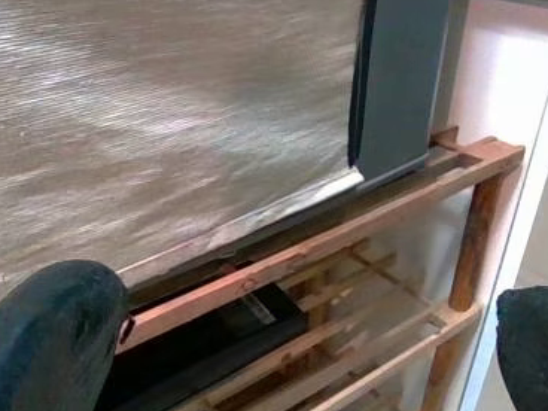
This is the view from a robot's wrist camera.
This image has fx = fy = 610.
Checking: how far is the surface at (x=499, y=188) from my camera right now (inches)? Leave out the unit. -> 21.6
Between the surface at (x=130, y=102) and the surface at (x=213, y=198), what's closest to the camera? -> surface at (x=130, y=102)
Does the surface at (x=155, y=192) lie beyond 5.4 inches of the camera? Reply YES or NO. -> YES
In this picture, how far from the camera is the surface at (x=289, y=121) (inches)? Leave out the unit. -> 14.0
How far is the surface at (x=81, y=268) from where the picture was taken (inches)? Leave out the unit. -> 3.6
